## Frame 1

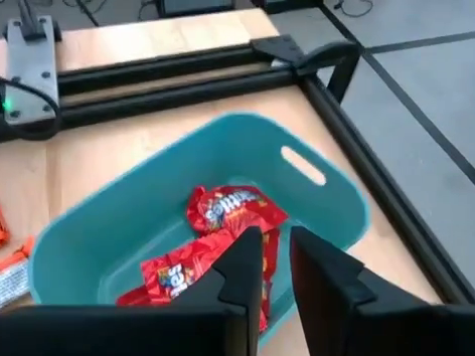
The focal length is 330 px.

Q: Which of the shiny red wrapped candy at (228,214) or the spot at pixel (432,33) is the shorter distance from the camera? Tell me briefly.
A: The shiny red wrapped candy at (228,214), I think.
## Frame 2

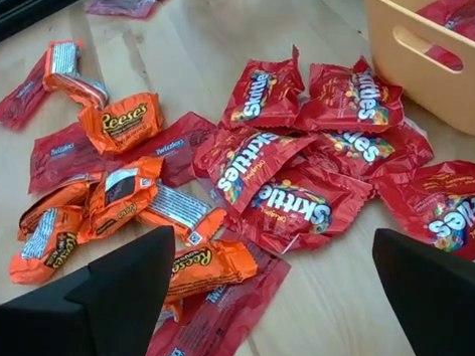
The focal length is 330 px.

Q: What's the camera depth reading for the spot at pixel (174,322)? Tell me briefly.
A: 20.7 cm or so.
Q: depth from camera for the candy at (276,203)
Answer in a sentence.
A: It's roughly 21.2 cm from the lens.
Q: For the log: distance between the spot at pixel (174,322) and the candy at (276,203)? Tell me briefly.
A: Around 10.0 cm, point to point.
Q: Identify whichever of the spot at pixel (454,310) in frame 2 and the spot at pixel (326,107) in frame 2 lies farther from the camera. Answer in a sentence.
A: I think the spot at pixel (326,107) in frame 2.
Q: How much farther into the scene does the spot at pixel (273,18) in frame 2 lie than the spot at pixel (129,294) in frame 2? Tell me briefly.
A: Around 25.3 cm, I think.
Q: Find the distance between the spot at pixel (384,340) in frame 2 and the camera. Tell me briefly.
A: Approximately 17.5 cm.
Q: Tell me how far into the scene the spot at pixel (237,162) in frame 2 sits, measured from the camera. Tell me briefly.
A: 22.7 cm, roughly.
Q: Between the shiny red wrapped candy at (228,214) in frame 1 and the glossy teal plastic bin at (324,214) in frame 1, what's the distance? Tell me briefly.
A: Around 8.0 cm, point to point.
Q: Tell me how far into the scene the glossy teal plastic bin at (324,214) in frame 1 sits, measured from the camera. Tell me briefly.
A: 27.1 cm or so.
